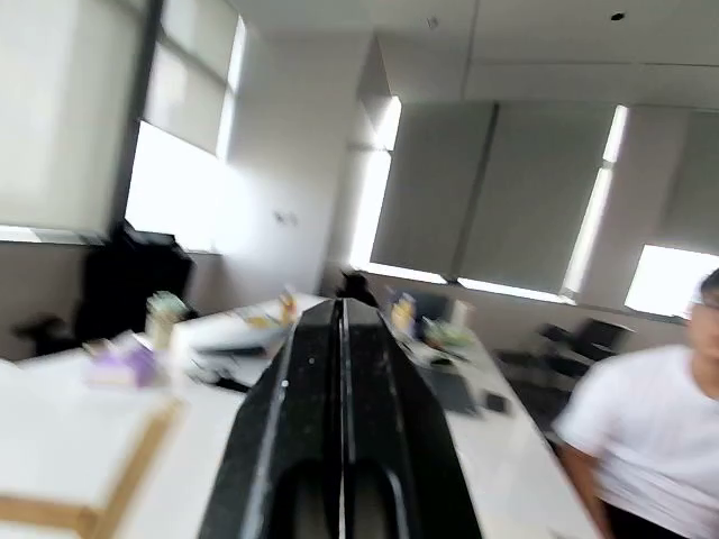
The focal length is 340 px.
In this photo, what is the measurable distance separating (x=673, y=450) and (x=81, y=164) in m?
2.523

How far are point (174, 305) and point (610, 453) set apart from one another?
49.12 inches

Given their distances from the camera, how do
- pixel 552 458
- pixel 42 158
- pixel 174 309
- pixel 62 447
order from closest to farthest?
pixel 62 447, pixel 552 458, pixel 174 309, pixel 42 158

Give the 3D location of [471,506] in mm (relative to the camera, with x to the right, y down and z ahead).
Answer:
(18, 33, 51)

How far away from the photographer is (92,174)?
177.9 cm

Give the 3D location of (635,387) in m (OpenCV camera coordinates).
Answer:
(0.732, 0.251, 0.870)

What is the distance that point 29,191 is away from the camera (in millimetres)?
1517

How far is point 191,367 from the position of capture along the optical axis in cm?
87.9

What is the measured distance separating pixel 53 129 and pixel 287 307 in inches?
54.77

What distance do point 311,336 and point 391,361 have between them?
0.060ft

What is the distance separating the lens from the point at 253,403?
0.206 feet

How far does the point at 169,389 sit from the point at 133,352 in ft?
0.374

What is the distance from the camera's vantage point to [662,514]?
81.8cm

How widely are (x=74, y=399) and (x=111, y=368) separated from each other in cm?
8.1

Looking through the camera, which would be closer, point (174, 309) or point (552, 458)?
point (552, 458)

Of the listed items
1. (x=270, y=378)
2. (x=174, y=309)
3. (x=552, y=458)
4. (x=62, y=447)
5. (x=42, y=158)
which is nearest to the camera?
(x=270, y=378)

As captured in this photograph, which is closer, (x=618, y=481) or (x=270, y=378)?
(x=270, y=378)

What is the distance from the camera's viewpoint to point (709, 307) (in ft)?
2.360

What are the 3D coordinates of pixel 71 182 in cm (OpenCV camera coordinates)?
(-137.0, -53.1, 168.5)

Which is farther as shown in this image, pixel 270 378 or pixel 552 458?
pixel 552 458

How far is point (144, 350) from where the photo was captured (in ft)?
2.578

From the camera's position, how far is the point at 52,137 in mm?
1562

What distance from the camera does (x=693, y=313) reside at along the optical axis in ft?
2.475
